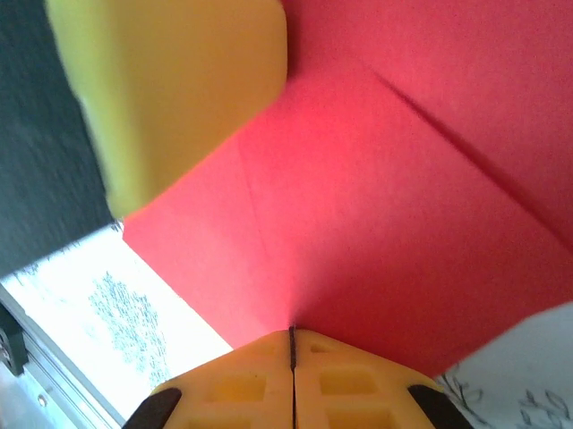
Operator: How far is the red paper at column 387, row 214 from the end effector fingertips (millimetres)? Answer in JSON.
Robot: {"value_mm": 48}
